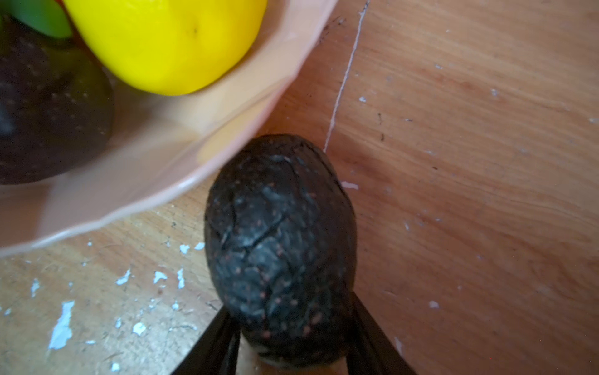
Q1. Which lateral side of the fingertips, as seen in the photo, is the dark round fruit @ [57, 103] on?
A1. Left

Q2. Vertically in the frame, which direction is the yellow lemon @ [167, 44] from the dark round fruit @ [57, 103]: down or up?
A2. Up

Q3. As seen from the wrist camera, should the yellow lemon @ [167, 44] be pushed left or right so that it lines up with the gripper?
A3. Right

